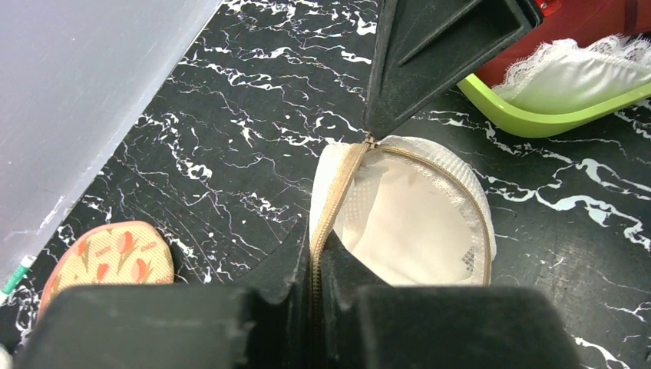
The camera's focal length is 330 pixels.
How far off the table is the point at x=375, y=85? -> ~231 mm
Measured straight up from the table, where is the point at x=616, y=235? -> ~0 mm
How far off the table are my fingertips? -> ~226 mm
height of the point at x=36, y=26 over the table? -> ~164 mm
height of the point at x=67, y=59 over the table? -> ~117 mm
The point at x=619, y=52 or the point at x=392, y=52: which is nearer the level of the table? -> The point at x=619, y=52
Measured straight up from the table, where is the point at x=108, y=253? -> ~34 mm
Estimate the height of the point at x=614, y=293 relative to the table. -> ~0 mm
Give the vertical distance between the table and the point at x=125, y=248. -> ~30 mm
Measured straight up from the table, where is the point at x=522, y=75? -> ~85 mm
